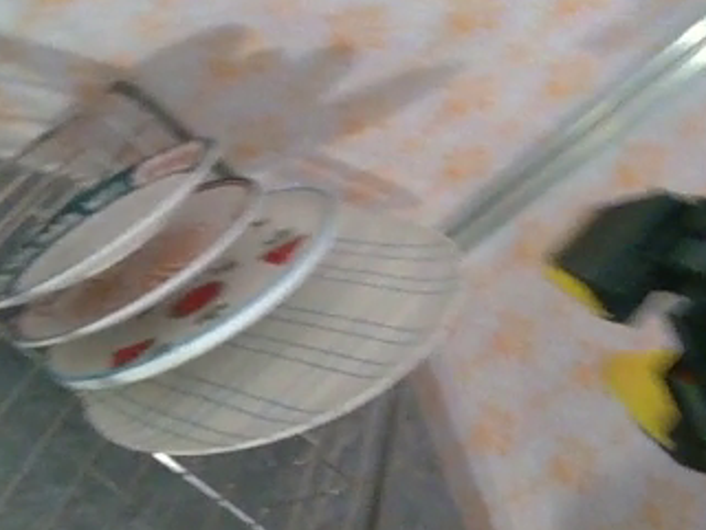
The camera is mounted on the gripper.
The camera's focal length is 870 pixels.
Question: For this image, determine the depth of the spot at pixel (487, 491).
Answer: about 85.7 cm

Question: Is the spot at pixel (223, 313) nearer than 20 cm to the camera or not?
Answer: no

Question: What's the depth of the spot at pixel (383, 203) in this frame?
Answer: about 86.9 cm

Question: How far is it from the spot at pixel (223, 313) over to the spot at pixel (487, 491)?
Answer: about 46.1 cm

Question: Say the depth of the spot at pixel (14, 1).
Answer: about 55.9 cm

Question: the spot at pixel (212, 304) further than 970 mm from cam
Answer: no

